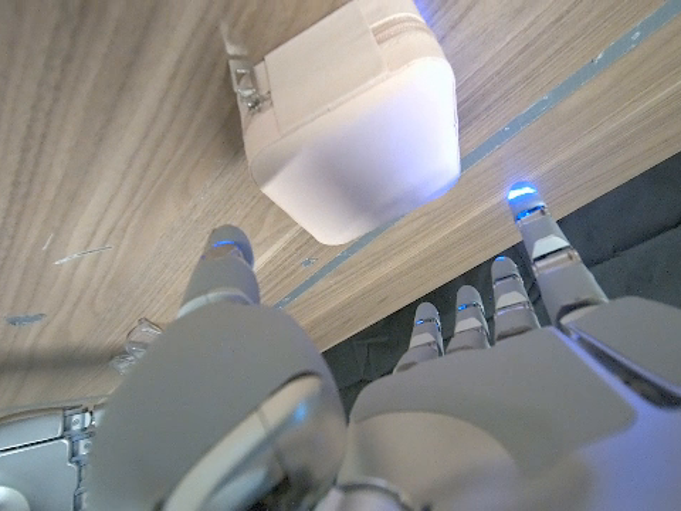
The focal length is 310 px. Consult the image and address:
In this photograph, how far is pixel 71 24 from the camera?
0.420ft

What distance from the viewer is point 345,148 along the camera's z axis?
0.138 m

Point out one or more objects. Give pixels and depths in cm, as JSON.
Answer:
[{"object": "jewelry box", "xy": [348, 121], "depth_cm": 12.9}]

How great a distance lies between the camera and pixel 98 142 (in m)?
0.167

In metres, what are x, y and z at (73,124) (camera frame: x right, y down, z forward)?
(-0.119, -0.054, 0.158)

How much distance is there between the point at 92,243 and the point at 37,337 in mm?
153

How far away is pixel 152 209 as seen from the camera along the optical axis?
0.697 feet

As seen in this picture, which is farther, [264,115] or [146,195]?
[146,195]

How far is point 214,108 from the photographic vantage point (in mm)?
167

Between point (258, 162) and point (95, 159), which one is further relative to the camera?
point (95, 159)

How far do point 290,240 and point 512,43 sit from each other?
204 mm

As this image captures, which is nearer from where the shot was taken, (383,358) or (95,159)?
(95,159)

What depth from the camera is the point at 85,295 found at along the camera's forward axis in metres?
0.273

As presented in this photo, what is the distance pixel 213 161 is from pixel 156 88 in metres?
0.045

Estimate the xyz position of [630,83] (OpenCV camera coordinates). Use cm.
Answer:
(22.3, -12.1, 22.5)

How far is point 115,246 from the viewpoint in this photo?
232 millimetres

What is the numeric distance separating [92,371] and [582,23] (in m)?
0.553

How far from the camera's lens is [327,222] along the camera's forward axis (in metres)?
0.179
